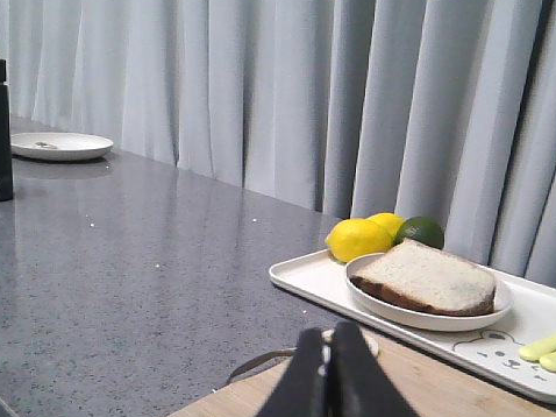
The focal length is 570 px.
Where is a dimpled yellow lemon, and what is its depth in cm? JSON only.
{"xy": [355, 238], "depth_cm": 75.6}
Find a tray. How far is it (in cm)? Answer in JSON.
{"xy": [543, 310], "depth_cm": 69.0}
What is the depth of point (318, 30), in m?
1.007
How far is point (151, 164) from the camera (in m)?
1.306
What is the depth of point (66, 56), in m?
1.568
